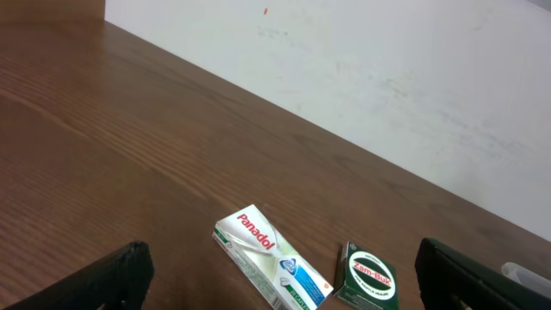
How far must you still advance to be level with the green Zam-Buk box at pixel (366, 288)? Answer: approximately 122 millimetres
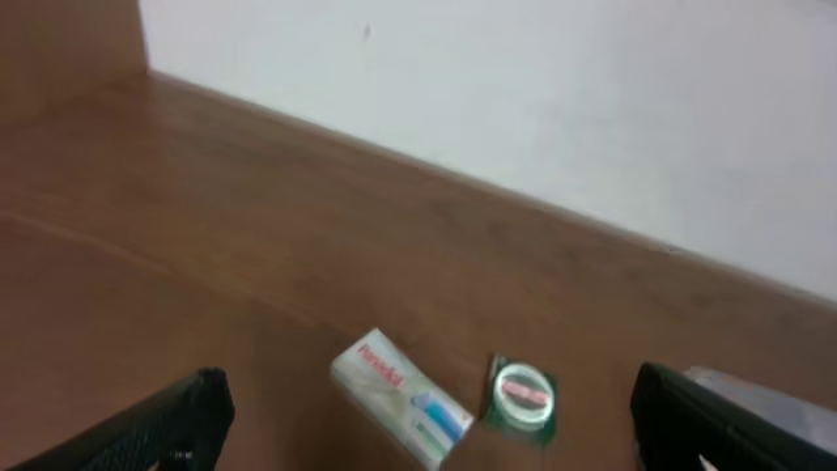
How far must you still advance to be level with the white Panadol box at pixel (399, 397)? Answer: approximately 188 millimetres
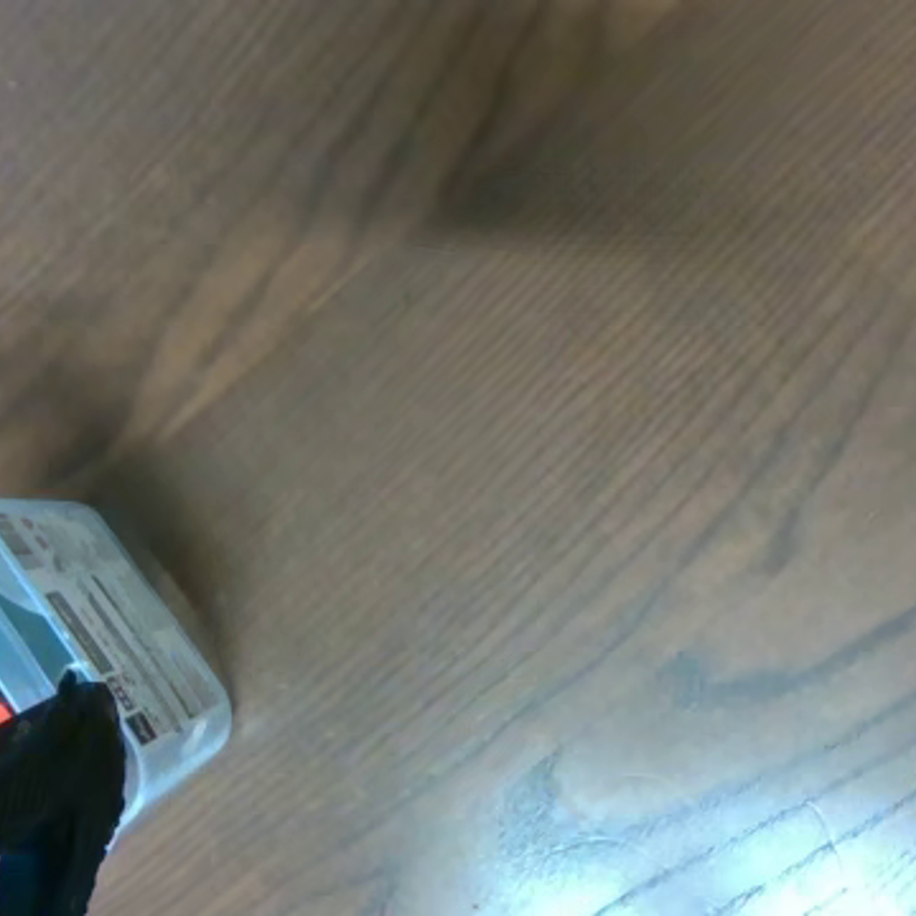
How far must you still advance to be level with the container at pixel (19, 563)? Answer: approximately 135 millimetres
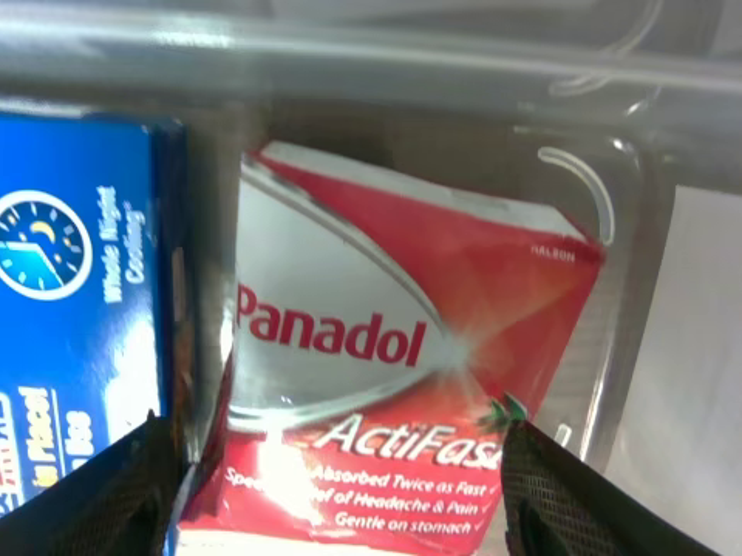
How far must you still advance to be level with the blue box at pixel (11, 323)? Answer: approximately 13 millimetres
